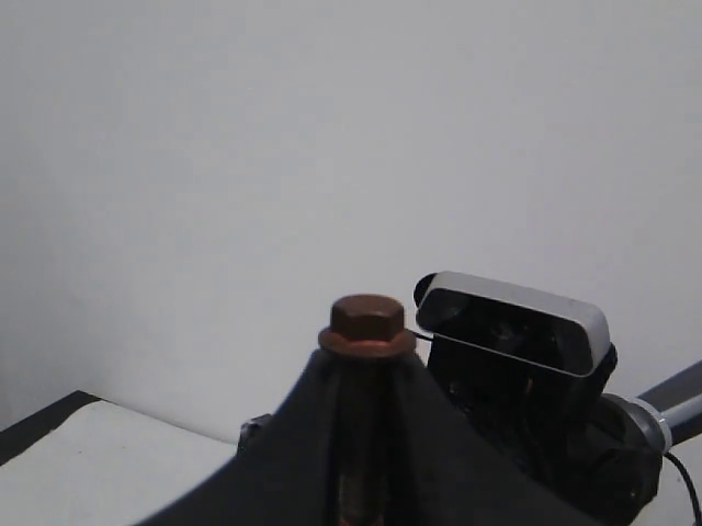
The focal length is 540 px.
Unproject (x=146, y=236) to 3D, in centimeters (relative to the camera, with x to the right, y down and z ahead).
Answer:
(-26.6, -0.4, 70.4)

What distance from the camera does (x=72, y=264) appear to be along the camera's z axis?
743 millimetres

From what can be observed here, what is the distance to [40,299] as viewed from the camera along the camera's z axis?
77.3 centimetres

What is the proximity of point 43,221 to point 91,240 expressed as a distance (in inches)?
2.90

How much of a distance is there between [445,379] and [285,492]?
18.2cm

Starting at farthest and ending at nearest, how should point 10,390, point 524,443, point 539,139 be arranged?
1. point 10,390
2. point 539,139
3. point 524,443

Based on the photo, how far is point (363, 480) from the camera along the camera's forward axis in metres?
0.102

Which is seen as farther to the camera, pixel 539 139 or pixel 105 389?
pixel 105 389

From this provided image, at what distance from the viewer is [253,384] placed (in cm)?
73.2

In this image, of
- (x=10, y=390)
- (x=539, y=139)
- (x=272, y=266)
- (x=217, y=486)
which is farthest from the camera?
(x=10, y=390)

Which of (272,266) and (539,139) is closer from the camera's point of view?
(539,139)

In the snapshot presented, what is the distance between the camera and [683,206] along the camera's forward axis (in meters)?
0.553

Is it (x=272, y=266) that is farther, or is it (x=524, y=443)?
(x=272, y=266)

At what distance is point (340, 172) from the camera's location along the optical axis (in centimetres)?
62.2

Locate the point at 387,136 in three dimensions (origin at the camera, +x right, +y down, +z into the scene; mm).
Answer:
(40, -114, 598)

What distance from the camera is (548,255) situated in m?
0.596

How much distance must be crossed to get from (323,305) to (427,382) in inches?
22.93

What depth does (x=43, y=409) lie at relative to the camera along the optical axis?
76.3 centimetres

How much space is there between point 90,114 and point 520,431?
2.090 ft

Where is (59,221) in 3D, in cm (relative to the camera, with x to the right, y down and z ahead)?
(-38.9, -2.3, 72.8)

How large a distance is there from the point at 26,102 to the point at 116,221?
18.3 centimetres

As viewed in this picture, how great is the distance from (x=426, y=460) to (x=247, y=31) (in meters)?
0.598

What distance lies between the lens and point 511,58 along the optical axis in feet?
1.801
